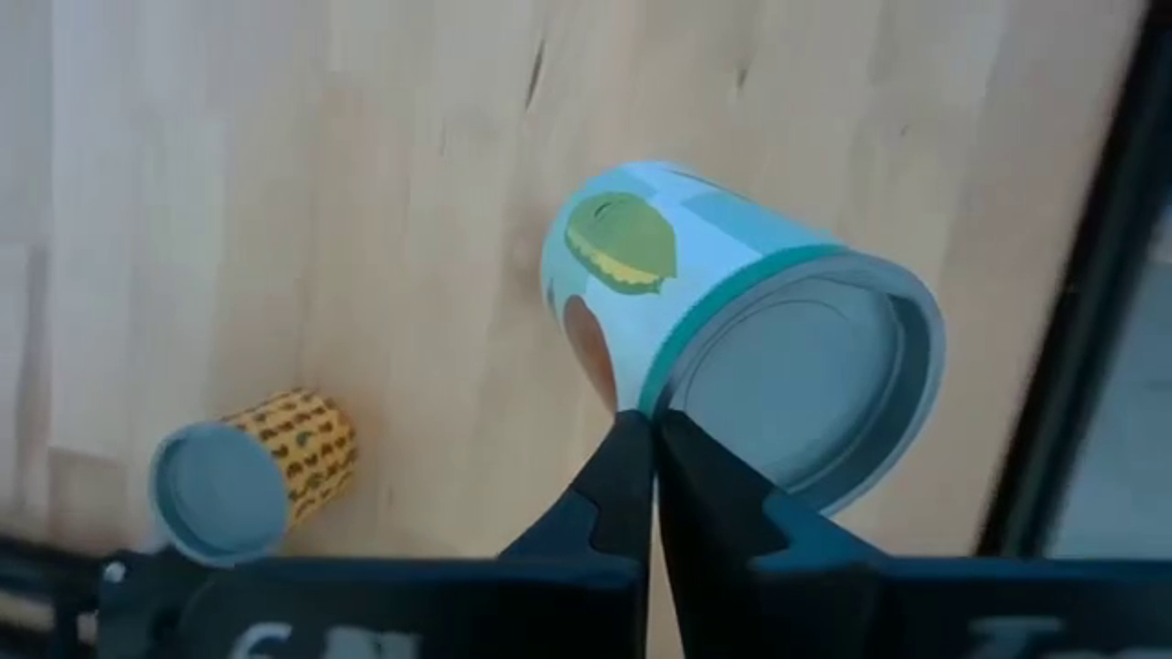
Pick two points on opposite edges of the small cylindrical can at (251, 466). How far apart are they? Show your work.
Physical size ≈ 5.8 cm
Opposite edges: (233, 413), (279, 543)
Size in the image = √((279 - 233)² + (543 - 413)²) = 138 px
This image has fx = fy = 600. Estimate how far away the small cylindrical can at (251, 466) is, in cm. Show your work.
Distance from the camera = focal length × physical size / size in the image = 600 × 5.8 / 138 = 25.2 cm
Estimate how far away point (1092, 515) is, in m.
0.25
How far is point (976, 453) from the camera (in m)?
0.26
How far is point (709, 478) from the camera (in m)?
0.08
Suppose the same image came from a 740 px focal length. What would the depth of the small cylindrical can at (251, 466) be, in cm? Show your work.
Distance from the camera = focal length × physical size / size in the image = 740 × 5.8 / 138 = 31.1 cm
